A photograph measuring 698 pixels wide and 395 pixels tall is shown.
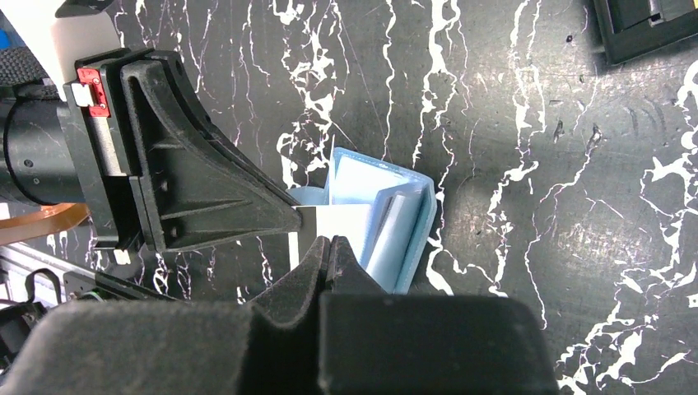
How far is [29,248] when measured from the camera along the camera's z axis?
59.9cm

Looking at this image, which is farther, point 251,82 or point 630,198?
point 251,82

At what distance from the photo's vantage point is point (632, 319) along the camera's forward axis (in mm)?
236

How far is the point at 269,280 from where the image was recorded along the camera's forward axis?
0.37 metres

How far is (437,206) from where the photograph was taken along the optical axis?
0.28 meters

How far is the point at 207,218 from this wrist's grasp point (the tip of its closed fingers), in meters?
0.10

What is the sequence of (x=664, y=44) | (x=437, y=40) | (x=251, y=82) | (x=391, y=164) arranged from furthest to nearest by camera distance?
(x=251, y=82) > (x=391, y=164) > (x=437, y=40) > (x=664, y=44)

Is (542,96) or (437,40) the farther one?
(437,40)

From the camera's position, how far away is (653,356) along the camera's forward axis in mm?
235

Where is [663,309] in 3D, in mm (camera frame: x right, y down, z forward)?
(203, 70, 228)

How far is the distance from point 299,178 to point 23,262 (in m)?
0.61

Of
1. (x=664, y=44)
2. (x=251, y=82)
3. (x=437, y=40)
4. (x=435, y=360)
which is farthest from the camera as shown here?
(x=251, y=82)

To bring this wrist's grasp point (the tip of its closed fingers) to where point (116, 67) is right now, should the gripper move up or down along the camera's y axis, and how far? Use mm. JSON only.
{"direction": "up", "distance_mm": 74}

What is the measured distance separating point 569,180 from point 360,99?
0.16m

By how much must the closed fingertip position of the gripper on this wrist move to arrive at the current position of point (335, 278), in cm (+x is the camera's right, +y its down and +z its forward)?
(0.4, 0.3, -5.4)

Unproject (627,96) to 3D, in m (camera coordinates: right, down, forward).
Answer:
(0.169, -0.064, 0.214)

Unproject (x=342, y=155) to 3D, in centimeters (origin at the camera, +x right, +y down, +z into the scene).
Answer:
(-0.6, -3.8, 30.2)

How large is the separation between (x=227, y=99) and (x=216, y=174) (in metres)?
0.18

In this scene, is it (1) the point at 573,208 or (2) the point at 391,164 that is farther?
(2) the point at 391,164

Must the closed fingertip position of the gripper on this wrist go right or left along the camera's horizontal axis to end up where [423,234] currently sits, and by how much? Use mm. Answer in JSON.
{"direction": "right", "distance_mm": 66}

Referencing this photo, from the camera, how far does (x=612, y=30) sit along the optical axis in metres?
0.18

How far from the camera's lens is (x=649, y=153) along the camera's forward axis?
0.21 m

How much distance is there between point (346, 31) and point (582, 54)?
16.6 centimetres

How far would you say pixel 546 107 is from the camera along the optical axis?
0.767 feet

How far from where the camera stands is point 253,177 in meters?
0.21

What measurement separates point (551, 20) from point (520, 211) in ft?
0.41

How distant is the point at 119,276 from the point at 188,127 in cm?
42.3
